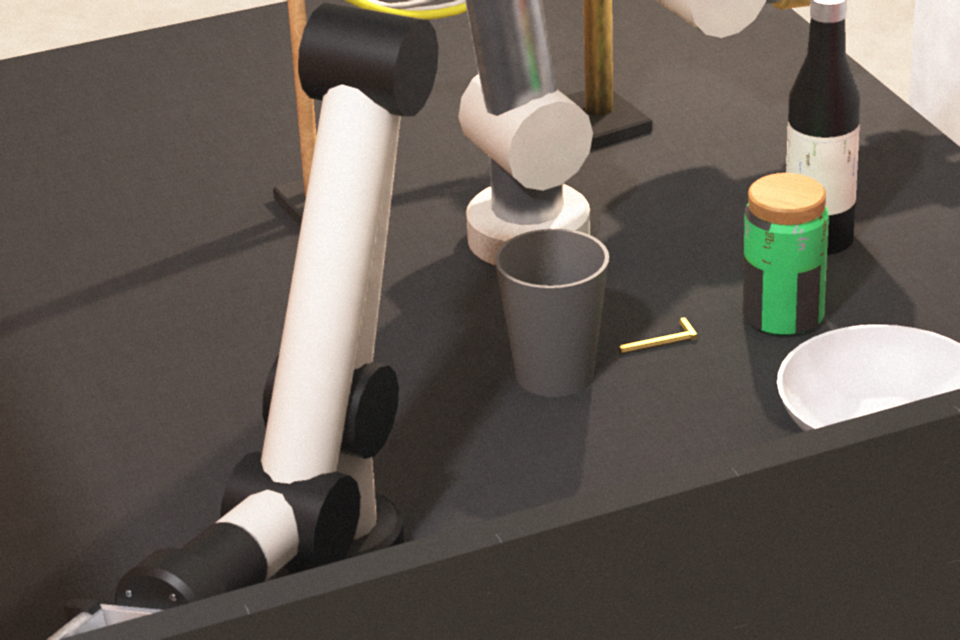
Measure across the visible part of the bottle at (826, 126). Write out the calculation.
Actual size ≈ 5.8 cm
Opposite edges: (788, 125), (858, 128)
Size in pixels = √((858 − 788)² + (128 − 125)²) = 70 px
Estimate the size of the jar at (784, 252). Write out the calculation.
Actual size ≈ 13.2 cm
Opposite edges: (781, 335), (788, 173)
Size in pixels = √((788 − 781)² + (335 − 173)²) = 162 px
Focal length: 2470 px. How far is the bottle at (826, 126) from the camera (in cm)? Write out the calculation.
Depth = focal length × actual size / size in pixels = 2470 × 5.8 / 70 = 204.7 cm
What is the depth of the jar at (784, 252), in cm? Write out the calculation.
Depth = focal length × actual size / size in pixels = 2470 × 13.2 / 162 = 201.3 cm
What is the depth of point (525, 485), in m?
1.862
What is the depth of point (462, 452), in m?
1.900
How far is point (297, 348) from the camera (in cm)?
165.2
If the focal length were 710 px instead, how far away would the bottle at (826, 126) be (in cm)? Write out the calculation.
Depth = focal length × actual size / size in pixels = 710 × 5.8 / 70 = 58.8 cm
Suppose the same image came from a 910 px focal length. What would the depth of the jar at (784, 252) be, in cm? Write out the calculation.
Depth = focal length × actual size / size in pixels = 910 × 13.2 / 162 = 74.1 cm
